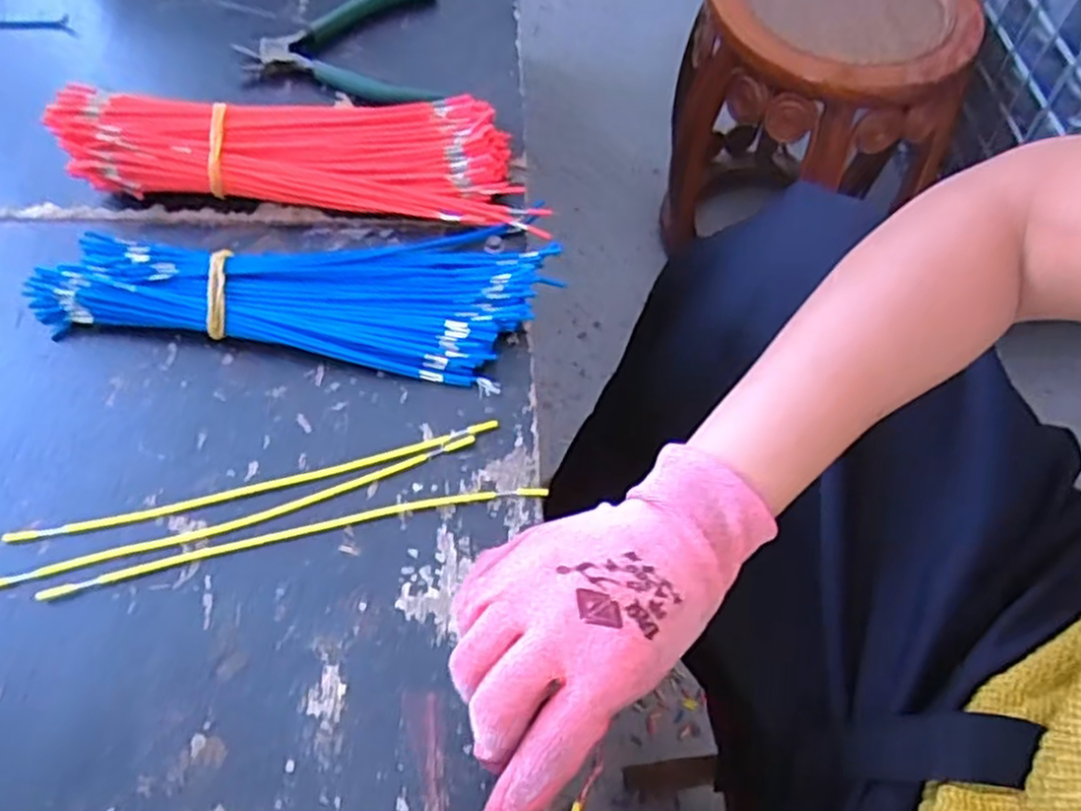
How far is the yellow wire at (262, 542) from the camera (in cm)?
36.5
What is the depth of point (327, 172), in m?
0.438
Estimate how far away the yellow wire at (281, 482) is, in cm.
37.8
